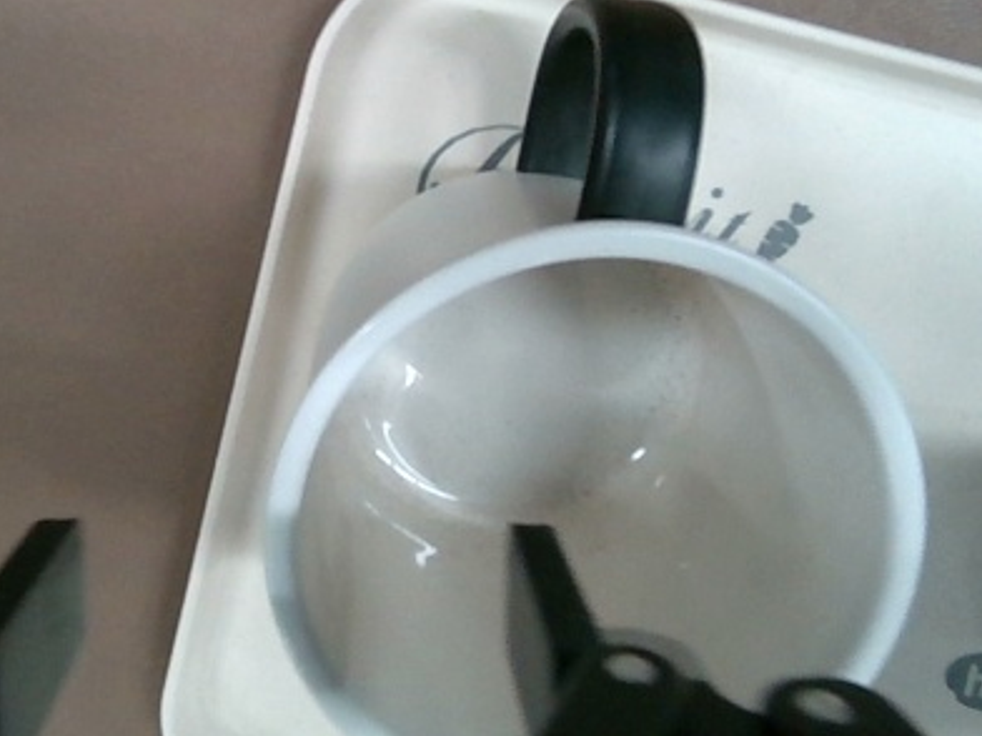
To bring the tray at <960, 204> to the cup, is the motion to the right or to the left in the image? left
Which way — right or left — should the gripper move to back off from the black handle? left
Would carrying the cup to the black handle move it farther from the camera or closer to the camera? closer
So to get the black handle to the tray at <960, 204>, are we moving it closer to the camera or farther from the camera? farther
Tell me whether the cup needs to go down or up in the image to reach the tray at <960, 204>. up
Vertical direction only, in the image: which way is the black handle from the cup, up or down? up
